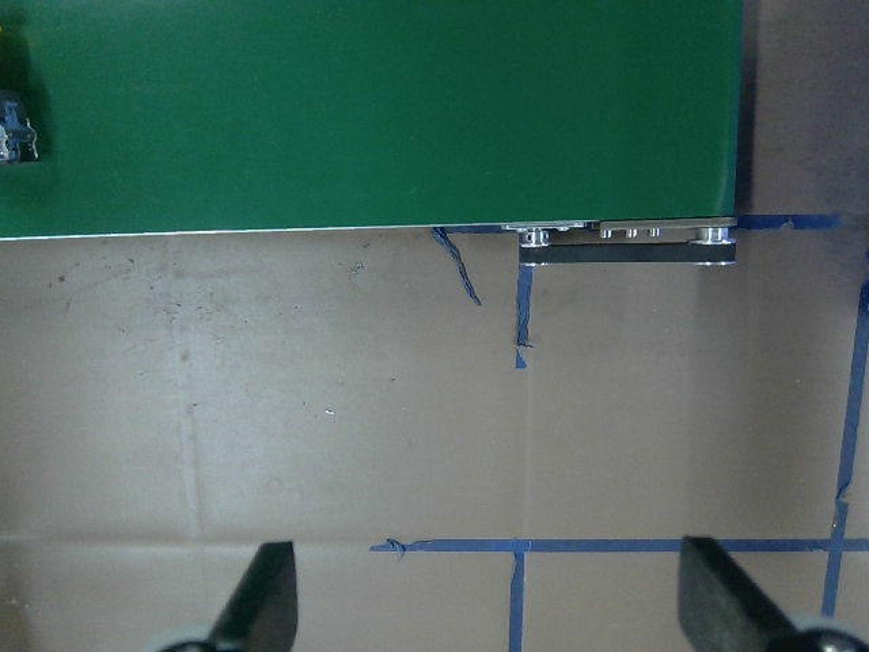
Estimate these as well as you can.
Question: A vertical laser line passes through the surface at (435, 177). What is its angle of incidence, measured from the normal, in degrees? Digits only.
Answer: 3

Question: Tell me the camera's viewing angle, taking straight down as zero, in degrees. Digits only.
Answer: 10

